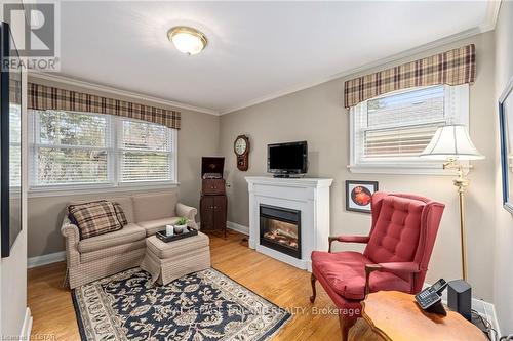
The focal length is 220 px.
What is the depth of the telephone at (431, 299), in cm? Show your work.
Edge pixels: (440, 278), (440, 315)
True size parallel to the image plane: about 19.1 cm
Size in pixels = 315 - 278 = 37 px
Distance from the camera = focal length * true size / size in pixels = 220 * 19.1 / 37 = 113.6 cm
